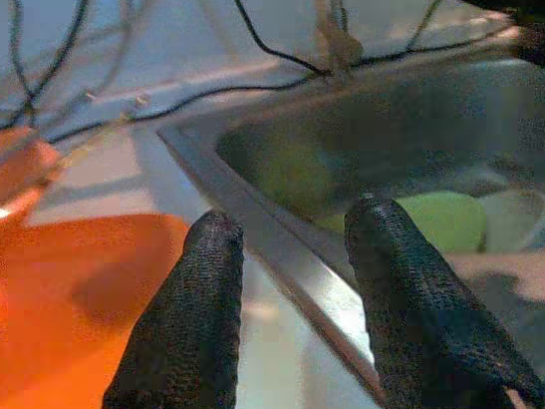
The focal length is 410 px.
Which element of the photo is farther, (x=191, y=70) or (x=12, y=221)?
(x=191, y=70)

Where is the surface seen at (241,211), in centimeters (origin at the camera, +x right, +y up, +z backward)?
(-1.8, -0.5, -24.1)

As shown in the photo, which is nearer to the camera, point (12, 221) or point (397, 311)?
point (397, 311)

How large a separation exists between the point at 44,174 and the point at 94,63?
0.364 meters

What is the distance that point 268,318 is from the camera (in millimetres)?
161

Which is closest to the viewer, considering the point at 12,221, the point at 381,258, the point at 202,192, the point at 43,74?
the point at 381,258

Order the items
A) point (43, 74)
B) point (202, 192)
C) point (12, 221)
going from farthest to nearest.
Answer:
point (43, 74) > point (202, 192) > point (12, 221)

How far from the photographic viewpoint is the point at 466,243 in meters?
0.378

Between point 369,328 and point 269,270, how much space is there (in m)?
0.105

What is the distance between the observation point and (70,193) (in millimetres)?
323

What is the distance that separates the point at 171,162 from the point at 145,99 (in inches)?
6.97

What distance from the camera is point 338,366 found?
13.5 centimetres

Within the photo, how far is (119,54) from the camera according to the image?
0.467m

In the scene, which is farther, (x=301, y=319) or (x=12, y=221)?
(x=301, y=319)

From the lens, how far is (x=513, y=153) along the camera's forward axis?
57.5 cm

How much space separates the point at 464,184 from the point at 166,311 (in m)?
0.611

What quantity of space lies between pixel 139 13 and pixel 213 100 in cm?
13.1

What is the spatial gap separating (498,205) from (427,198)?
0.256 ft

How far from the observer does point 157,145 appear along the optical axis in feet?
1.327

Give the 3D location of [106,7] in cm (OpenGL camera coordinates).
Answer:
(-18.4, 21.7, -43.8)

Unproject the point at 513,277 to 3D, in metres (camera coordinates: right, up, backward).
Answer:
(0.090, -0.027, -0.153)

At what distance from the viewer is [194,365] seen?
59mm

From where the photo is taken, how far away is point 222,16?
1.650ft
